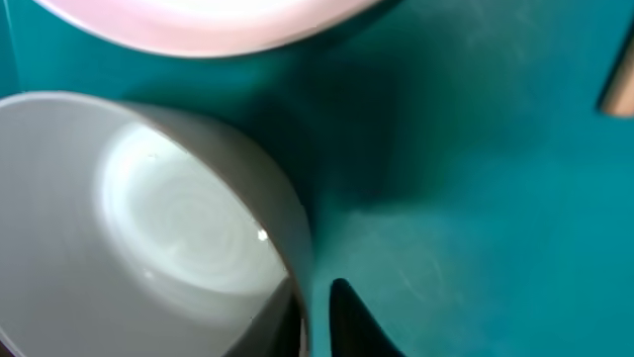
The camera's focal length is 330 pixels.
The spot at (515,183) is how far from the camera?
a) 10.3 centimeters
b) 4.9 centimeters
a
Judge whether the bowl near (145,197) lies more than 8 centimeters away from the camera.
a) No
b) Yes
b
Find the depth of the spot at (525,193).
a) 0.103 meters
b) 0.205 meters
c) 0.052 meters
a
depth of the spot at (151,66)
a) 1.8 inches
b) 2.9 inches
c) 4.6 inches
c
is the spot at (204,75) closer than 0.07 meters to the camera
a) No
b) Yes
a
